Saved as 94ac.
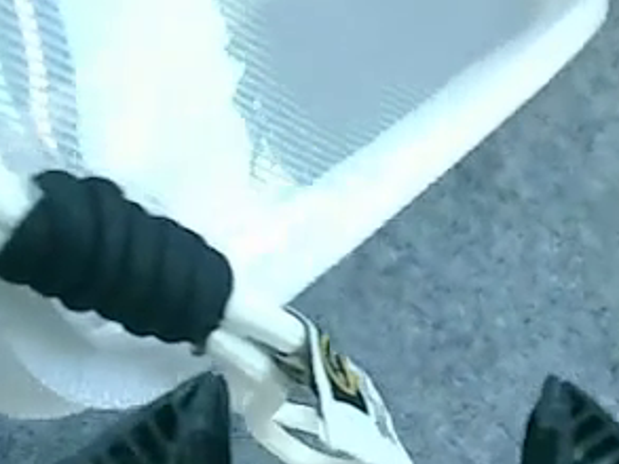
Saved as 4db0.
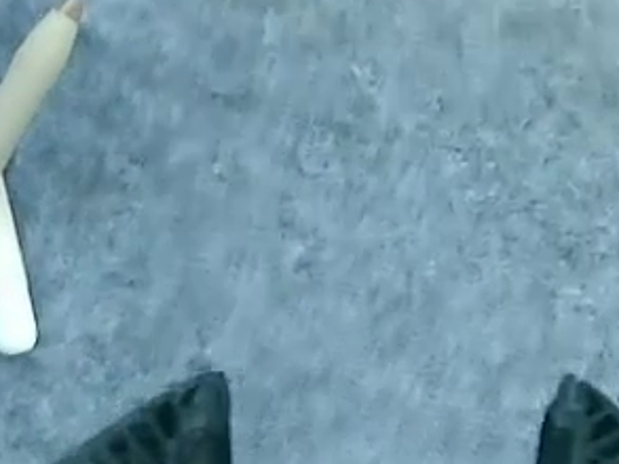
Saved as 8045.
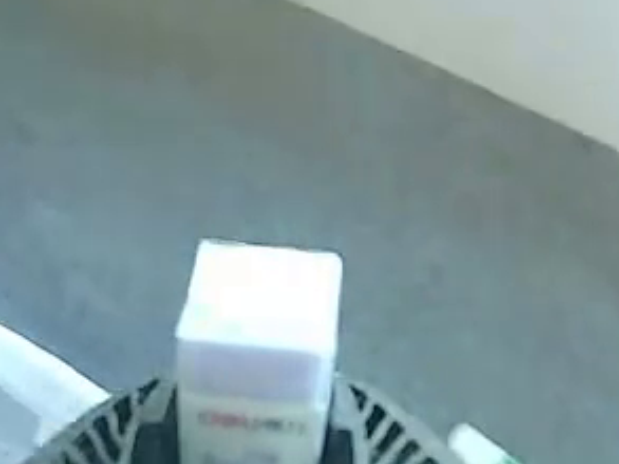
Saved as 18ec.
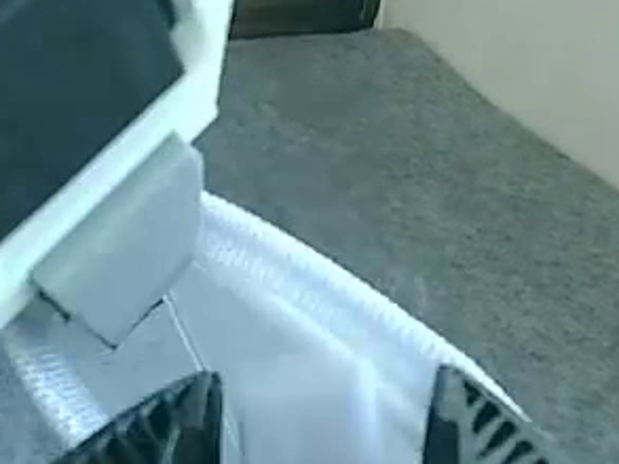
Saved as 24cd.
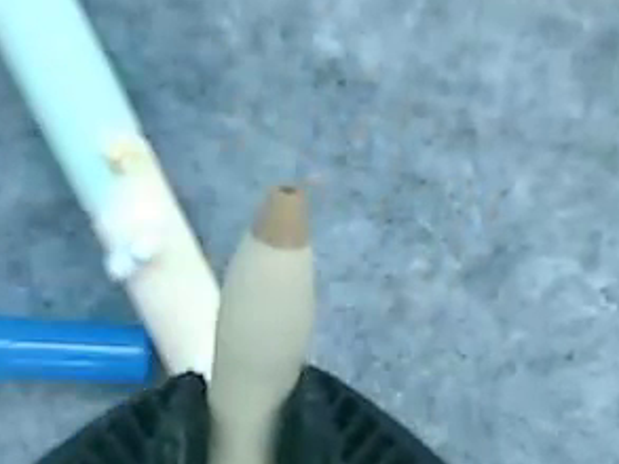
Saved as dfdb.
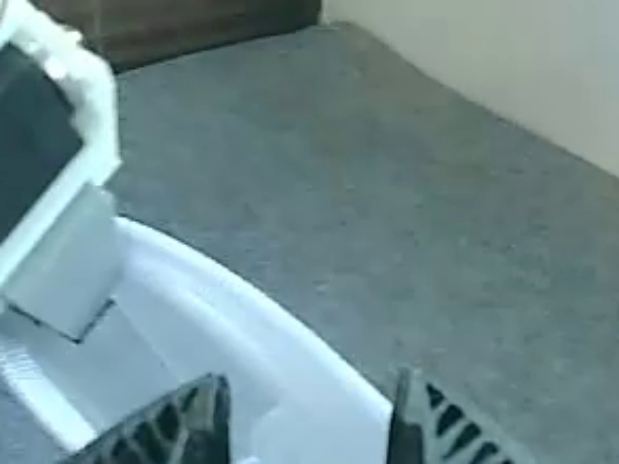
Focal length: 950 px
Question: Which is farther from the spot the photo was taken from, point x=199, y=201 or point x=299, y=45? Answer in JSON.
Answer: {"estimate": "point x=299, y=45"}

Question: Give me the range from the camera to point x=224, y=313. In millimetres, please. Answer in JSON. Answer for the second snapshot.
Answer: {"estimate_mm": 242}

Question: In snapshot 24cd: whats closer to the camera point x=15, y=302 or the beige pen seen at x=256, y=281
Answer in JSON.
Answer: {"estimate": "beige pen seen at x=256, y=281"}

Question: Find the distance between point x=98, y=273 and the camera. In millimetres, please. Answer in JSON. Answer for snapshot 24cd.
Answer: {"estimate_mm": 149}

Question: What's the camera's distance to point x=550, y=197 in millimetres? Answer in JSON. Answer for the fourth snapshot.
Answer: {"estimate_mm": 563}

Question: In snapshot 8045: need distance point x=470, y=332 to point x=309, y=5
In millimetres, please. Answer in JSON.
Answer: {"estimate_mm": 311}

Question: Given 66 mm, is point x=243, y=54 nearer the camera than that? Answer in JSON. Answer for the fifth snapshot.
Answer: {"estimate": false}

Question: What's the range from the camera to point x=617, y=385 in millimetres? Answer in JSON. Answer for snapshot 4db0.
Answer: {"estimate_mm": 242}

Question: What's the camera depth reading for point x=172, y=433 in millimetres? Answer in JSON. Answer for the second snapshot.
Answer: {"estimate_mm": 116}

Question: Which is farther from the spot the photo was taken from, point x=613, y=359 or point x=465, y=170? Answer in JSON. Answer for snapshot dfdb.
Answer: {"estimate": "point x=465, y=170"}

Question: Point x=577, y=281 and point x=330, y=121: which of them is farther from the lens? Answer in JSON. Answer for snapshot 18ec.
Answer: {"estimate": "point x=330, y=121"}

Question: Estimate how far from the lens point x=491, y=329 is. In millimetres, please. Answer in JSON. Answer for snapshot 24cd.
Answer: {"estimate_mm": 147}

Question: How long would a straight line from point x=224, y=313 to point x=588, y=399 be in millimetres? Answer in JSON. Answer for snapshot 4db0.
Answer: {"estimate_mm": 134}

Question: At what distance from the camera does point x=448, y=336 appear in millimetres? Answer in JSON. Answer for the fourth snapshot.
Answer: {"estimate_mm": 437}

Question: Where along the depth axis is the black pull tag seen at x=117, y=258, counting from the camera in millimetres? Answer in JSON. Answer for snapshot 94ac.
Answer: {"estimate_mm": 131}

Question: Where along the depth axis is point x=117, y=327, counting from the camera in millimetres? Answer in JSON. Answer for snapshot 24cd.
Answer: {"estimate_mm": 146}

